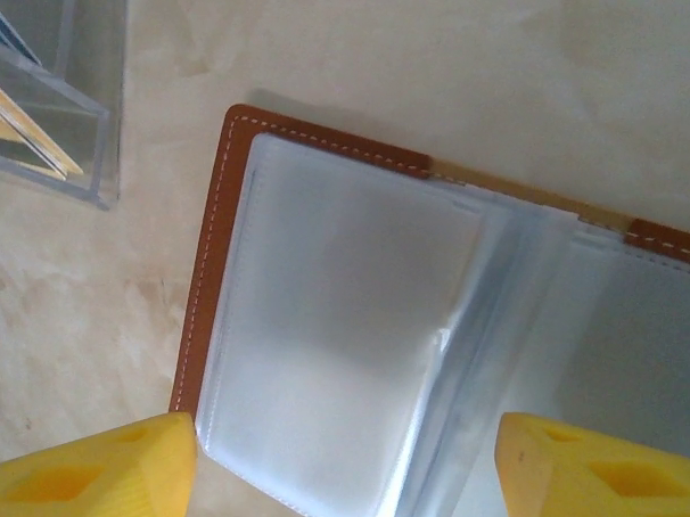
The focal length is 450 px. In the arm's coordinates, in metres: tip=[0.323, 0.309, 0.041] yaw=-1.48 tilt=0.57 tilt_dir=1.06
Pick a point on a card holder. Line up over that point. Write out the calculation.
Card holder: at (387, 310)
Going straight down, the gripper lands at: (383, 399)
Gap right in the picture ≈ 0.001 m
Gap up in the picture ≈ 0.023 m
Picture right, in the arm's axes = (cos(yaw), sin(yaw)) = (cos(-1.48), sin(-1.48)) = (0.091, -0.996)
Picture up, in the arm's axes = (-sin(yaw), cos(yaw)) = (0.996, 0.091)
Move = gap right × picture right + gap up × picture up = 0.001 × (0.091, -0.996) + 0.023 × (0.996, 0.091) = (0.023, 0.001) m
New position = tip + move = (0.323, 0.309) + (0.023, 0.001) = (0.346, 0.310) m
Length of the move = √(0.023² + 0.001²) = 0.023 m
Lined up to begin with (within 0.02 m)? 0.023 ≥ 0.02, so no
